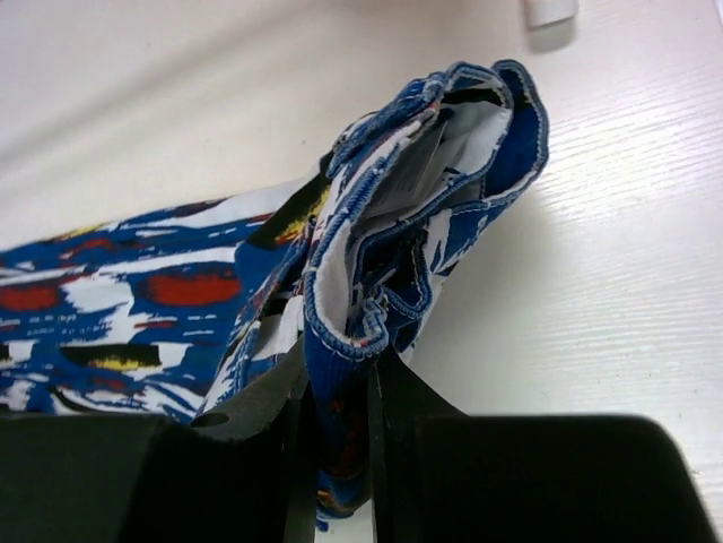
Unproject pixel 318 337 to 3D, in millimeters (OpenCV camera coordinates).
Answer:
(-9, 13, 92)

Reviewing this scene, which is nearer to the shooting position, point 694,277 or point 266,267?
point 694,277

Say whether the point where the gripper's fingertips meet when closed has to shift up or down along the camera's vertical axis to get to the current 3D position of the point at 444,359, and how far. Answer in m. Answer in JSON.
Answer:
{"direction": "down", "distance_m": 0.038}

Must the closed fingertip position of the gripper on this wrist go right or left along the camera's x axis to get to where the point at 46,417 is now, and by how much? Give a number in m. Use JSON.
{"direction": "left", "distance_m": 0.019}

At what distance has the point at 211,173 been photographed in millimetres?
395

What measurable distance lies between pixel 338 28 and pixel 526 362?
293mm

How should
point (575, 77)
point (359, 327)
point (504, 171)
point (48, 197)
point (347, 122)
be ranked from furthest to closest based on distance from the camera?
1. point (48, 197)
2. point (347, 122)
3. point (575, 77)
4. point (504, 171)
5. point (359, 327)

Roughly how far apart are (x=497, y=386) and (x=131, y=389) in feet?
1.00

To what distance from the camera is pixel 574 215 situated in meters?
0.28

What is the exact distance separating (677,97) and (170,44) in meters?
0.43

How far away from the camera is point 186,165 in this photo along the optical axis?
16.03 inches

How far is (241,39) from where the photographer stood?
15.60 inches

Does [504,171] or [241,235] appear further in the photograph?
[241,235]

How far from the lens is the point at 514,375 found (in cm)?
28.7

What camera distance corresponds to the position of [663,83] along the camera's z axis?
0.27 metres

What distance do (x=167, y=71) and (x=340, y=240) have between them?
0.42 m

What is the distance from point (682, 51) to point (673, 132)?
5.0 cm

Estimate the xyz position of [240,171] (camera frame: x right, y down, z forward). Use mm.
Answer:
(-106, -89, 384)

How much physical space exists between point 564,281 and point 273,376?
0.24 m

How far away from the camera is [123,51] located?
1.486 ft

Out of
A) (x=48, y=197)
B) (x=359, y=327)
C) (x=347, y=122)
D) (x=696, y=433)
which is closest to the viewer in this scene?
(x=359, y=327)

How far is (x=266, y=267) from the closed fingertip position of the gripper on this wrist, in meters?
0.20

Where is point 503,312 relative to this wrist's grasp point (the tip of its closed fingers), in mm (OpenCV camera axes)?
(97, 6, 144)

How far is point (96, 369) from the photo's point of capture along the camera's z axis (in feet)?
1.33

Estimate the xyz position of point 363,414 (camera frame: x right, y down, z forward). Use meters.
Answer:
(0.000, 0.032, 0.103)

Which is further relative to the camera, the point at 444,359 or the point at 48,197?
the point at 48,197

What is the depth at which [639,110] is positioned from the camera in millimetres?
273
